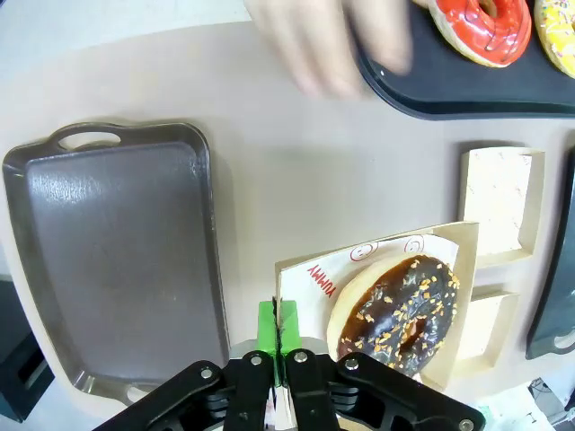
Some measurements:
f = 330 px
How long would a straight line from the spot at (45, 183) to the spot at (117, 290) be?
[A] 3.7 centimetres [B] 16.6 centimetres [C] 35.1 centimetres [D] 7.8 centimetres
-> B
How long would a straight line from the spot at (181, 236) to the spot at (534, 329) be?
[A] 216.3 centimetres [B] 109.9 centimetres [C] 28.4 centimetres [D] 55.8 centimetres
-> D
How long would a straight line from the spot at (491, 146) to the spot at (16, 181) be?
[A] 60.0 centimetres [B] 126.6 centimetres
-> A
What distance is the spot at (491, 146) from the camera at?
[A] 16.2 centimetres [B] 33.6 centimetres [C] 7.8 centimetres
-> B
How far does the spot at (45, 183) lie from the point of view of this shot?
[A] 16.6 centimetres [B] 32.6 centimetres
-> B
